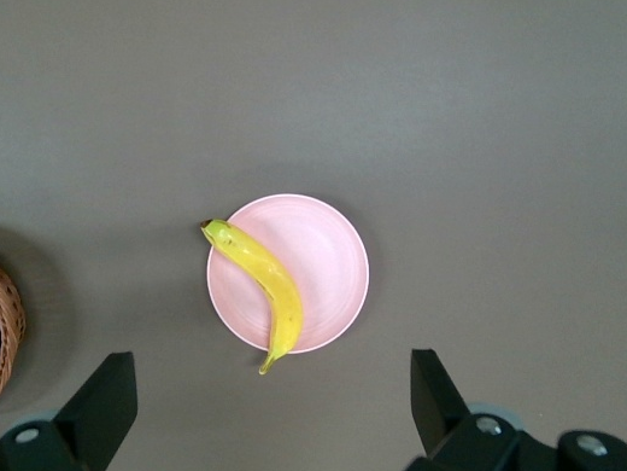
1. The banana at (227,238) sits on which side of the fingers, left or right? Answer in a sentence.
Relative to my fingers, the banana at (227,238) is on my left.
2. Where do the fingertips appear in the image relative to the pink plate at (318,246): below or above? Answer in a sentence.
In the image, the fingertips are below the pink plate at (318,246).
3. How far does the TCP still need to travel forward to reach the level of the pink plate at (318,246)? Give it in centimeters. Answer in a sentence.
In the pointing direction, the distance still to close between the jaws and the pink plate at (318,246) is 41.9 centimeters.
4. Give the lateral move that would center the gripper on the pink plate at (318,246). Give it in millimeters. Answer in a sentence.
To line the gripper up with the pink plate at (318,246), it needs to move 33 millimeters right.
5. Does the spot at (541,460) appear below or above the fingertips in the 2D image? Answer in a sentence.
In the 2D image, the spot at (541,460) is below the fingertips.
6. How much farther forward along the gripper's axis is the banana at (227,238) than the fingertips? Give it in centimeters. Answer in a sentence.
The gripper's remaining advance to be level with the banana at (227,238) is 37.9 centimeters.
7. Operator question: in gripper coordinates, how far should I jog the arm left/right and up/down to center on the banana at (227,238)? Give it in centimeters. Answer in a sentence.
To line the gripper up with the banana at (227,238) in its own frame, it should move 7.6 centimeters left and 4.2 centimeters down.
